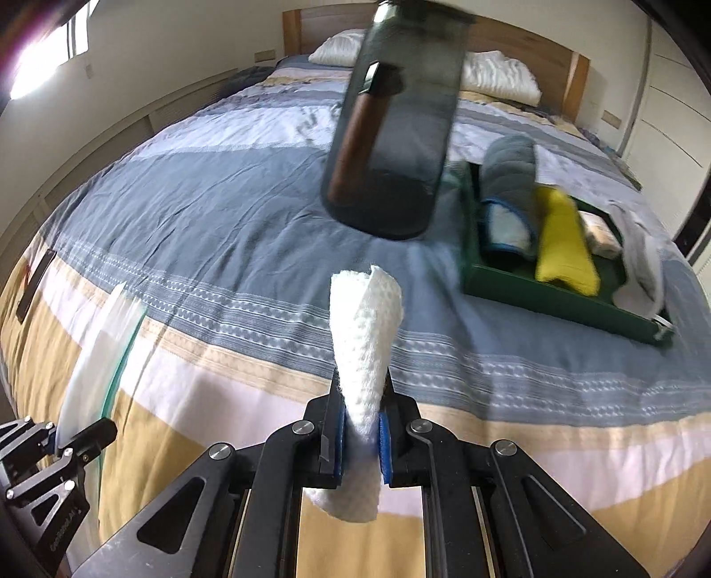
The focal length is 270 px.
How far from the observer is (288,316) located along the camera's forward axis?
0.765 feet

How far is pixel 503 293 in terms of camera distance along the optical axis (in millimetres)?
243

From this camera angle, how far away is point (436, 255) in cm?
28.2

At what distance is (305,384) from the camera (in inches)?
7.86

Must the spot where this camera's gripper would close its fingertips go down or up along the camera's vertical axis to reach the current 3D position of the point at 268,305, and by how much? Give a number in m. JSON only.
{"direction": "up", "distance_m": 0.037}

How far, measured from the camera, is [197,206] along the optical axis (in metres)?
0.331

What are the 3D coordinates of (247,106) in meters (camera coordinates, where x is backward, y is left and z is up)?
(-0.702, 0.379, 0.666)

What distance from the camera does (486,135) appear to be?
533 mm

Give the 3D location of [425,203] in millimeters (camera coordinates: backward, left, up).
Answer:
(-291, -72, 112)

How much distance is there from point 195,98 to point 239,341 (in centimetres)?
190.5

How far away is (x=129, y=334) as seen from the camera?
21.5cm

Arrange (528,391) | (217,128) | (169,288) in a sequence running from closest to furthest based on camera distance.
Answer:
(528,391), (169,288), (217,128)

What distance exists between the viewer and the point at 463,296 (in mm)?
252

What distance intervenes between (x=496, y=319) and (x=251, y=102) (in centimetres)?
104.4

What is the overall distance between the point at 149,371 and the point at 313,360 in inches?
6.21

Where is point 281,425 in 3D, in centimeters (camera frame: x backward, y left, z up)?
(-18.1, 5.7, -8.6)

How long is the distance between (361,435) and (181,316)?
8.84 inches

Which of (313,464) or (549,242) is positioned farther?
(549,242)

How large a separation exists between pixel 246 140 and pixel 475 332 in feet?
1.834

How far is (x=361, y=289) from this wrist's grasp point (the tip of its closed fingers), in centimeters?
4.5

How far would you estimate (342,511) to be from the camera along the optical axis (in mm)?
76

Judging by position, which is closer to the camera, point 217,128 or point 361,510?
point 361,510

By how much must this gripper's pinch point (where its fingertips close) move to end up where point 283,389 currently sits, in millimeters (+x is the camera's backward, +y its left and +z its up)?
(-67, 58, -26)

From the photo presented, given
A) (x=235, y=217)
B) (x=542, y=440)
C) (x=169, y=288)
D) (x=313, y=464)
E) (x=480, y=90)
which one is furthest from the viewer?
(x=480, y=90)

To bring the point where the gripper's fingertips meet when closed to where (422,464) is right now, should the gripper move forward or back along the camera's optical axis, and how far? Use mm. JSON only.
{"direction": "back", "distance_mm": 65}

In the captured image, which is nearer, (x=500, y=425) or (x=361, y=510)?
(x=361, y=510)

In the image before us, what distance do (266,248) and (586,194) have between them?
61.3cm
